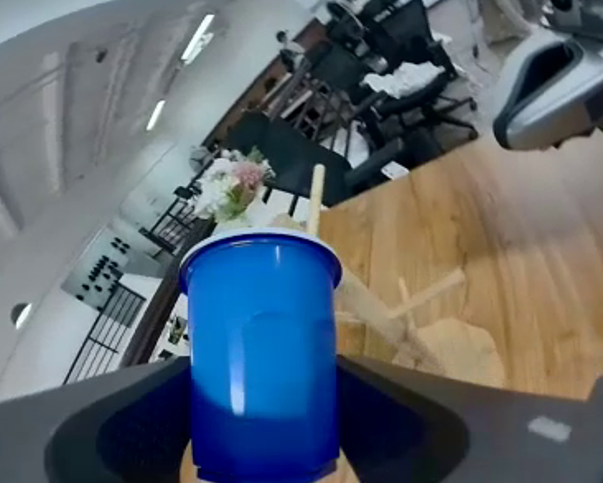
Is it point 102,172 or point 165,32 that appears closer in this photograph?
point 165,32

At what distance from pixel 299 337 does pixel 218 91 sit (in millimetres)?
7017

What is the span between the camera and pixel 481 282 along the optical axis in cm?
34.6

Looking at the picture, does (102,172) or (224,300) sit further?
(102,172)

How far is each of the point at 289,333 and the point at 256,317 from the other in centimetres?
1.1

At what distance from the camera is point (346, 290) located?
158 millimetres

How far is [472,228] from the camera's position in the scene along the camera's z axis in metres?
0.409

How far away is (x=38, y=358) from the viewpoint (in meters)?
3.037

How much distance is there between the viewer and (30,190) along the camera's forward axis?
2.996 meters

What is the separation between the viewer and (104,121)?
12.393 ft

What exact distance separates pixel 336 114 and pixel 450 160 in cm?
235.6

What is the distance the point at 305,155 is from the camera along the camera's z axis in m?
1.215

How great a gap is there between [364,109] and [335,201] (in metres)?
0.506

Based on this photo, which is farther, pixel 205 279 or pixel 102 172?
pixel 102 172

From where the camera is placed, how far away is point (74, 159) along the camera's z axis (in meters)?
3.750

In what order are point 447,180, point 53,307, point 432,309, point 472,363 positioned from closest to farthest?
point 472,363 → point 432,309 → point 447,180 → point 53,307

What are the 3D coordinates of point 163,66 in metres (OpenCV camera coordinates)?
(-2.898, -3.928, 4.246)

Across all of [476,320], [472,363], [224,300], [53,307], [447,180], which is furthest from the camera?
[53,307]

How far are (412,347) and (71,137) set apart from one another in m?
5.596

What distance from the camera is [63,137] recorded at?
293.8 cm

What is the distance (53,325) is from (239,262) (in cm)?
639.9

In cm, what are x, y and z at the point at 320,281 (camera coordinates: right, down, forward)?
(0.7, 1.4, 8.6)

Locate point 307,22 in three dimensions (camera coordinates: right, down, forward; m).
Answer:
(0.307, -4.735, 4.369)
